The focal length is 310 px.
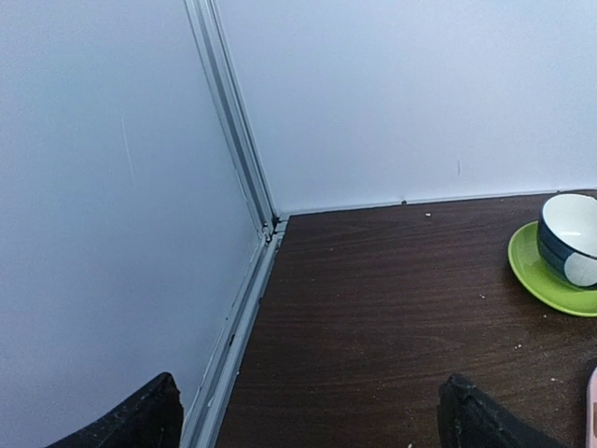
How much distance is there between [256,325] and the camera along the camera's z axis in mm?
310

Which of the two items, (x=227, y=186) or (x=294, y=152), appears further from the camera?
(x=294, y=152)

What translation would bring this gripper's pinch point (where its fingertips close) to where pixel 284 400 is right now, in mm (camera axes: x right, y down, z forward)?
(-19, 85, 139)

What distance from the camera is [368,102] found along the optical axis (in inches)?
15.93

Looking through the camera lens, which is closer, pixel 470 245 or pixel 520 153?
pixel 470 245

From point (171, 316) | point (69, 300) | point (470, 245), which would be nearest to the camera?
point (69, 300)

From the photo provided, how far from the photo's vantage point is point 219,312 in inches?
13.55

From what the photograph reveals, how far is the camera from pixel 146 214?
0.261 m

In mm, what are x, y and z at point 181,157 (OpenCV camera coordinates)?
(-139, -84, 324)

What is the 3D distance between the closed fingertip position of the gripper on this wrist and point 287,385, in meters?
0.171

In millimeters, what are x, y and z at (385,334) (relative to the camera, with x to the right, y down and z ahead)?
(72, 92, 268)

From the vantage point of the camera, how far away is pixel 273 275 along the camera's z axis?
0.369 m

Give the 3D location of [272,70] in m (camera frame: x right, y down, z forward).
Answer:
(-0.047, -0.229, 0.401)

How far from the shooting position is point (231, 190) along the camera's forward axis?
0.425 m

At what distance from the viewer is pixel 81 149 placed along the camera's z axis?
0.621 feet

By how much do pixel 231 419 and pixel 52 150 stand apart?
248 mm

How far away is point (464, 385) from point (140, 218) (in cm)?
26.6

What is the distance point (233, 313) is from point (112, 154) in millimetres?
211

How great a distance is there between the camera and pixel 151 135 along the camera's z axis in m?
0.275

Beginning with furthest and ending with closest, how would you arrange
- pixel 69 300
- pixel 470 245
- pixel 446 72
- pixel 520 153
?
pixel 520 153 > pixel 446 72 > pixel 470 245 > pixel 69 300

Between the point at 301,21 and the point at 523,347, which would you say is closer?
the point at 523,347

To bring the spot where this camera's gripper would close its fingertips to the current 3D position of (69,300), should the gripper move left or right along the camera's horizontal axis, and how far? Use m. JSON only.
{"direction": "left", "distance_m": 0.161}

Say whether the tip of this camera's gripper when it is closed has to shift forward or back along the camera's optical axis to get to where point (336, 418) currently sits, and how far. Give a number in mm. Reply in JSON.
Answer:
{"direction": "forward", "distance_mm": 119}

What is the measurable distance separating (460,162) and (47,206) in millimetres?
491

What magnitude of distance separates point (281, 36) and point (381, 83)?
0.153m

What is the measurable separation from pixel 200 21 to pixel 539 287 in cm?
51.9

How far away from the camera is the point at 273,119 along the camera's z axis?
0.442 meters
